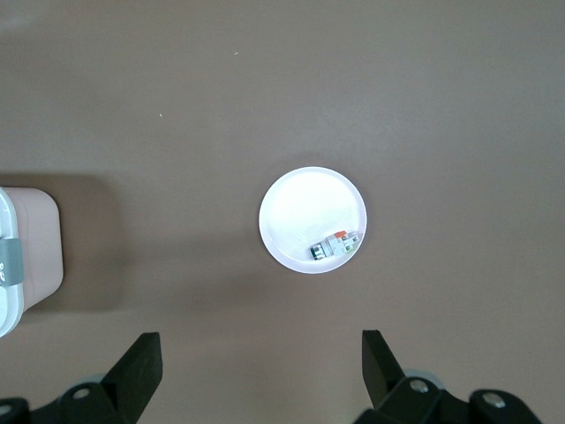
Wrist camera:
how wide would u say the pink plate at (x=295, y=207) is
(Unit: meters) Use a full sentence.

The pink plate at (x=295, y=207) is approximately 0.19 m in width.

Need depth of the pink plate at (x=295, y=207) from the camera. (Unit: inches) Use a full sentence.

Relative to the camera, the pink plate at (x=295, y=207) sits at a depth of 24 in.

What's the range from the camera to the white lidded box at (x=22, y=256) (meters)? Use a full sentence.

The distance between the lens and the white lidded box at (x=22, y=256) is 0.48 m.

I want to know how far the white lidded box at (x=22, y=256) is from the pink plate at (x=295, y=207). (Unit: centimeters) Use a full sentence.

The estimated distance from the pink plate at (x=295, y=207) to the white lidded box at (x=22, y=256) is 41 cm.

